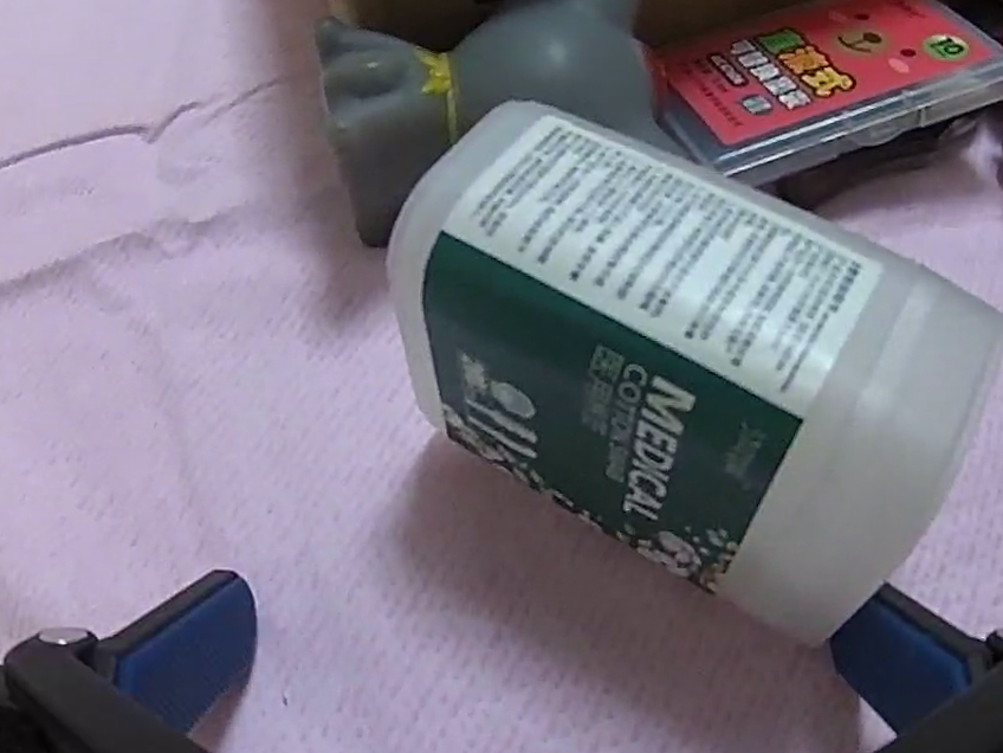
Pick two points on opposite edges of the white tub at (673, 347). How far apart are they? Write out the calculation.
Actual span ≈ 5.4 cm
Edges: (581, 518), (763, 195)
Apparent span = √((763 − 581)² + (518 − 195)²) = 371 px
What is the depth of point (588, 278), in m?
0.110
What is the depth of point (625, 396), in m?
0.111
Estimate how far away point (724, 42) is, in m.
0.215
